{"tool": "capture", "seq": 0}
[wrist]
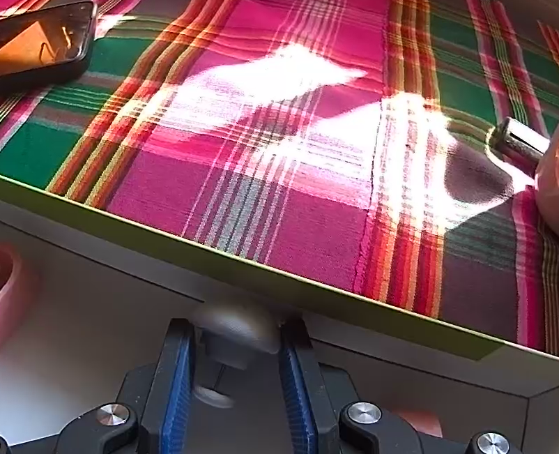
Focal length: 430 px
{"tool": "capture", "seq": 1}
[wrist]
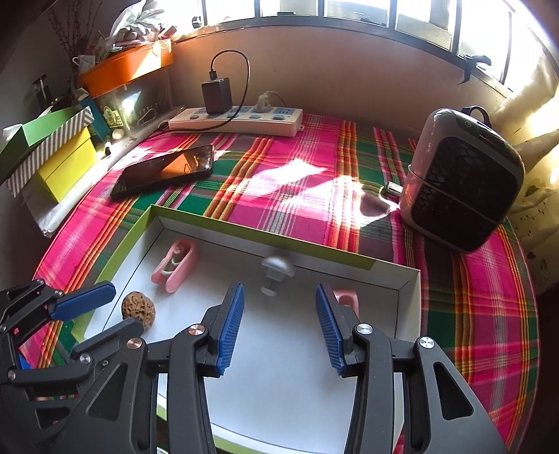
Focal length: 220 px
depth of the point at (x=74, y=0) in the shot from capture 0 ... 9.6 inches
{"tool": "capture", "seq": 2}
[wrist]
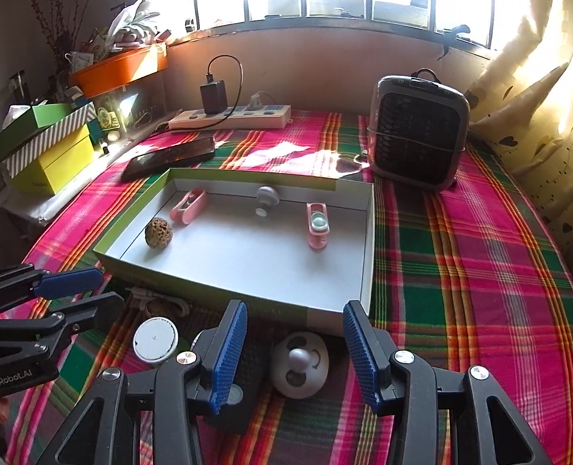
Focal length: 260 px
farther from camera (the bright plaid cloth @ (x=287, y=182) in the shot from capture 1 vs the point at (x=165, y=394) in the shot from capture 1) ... the bright plaid cloth @ (x=287, y=182) in the shot from capture 1
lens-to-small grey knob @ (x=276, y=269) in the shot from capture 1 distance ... 5.9 inches
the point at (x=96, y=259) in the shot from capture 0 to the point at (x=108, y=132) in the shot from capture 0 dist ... 2.6 inches
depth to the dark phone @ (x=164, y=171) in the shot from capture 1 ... 10.0 inches
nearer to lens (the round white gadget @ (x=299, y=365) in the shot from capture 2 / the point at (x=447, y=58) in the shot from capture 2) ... the round white gadget @ (x=299, y=365) in the shot from capture 2
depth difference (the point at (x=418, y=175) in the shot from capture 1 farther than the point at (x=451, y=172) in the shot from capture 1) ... 1.1 inches
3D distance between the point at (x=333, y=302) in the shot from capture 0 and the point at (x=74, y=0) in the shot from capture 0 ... 10.7 inches
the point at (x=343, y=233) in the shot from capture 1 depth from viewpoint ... 7.8 inches
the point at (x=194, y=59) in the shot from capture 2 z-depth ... 21.2 inches
